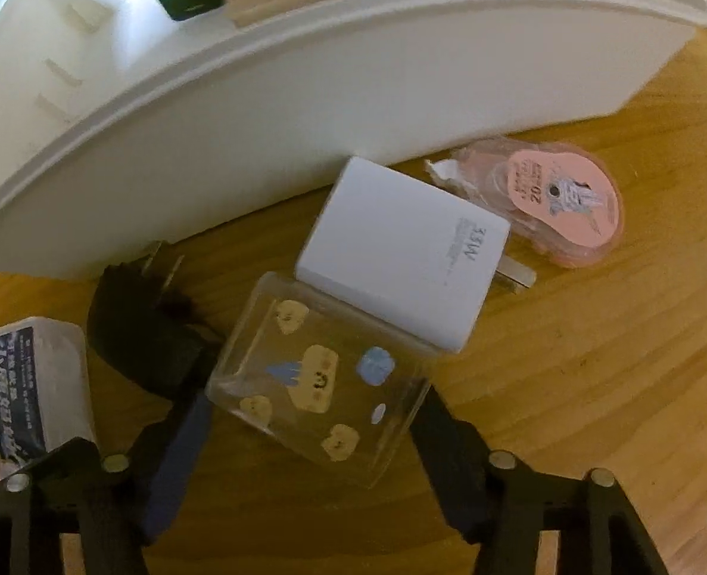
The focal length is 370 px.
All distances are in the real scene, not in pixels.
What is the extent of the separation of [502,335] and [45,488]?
15.0 centimetres

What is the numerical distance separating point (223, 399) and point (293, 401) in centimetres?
2.2

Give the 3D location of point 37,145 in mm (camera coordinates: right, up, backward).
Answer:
(-159, 75, -127)

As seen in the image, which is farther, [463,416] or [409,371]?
[463,416]

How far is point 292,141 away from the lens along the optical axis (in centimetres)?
9.5

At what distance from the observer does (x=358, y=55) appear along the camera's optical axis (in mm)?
67

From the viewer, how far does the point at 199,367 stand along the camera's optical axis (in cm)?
11.2

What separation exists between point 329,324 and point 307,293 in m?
0.012

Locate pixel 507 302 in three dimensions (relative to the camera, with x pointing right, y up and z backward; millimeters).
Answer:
(58, -5, -129)

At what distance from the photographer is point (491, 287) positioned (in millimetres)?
131

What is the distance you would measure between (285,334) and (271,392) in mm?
18

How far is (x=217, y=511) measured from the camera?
0.124 metres

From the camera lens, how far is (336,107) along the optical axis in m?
0.085

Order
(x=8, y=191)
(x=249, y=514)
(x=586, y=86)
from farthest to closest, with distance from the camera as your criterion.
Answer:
(x=249, y=514), (x=586, y=86), (x=8, y=191)

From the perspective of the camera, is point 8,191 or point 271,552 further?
point 271,552

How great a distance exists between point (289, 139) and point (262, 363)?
6.5 centimetres

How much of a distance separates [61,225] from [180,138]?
0.049m

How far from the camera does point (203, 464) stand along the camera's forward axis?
0.127 meters

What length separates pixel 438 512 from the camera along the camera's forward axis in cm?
11.8

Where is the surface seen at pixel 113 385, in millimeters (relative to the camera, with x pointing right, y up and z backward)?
(-106, -44, -135)

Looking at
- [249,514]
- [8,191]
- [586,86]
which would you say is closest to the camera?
[8,191]

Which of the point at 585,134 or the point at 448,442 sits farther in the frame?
the point at 585,134

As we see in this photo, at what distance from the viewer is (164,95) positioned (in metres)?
0.058
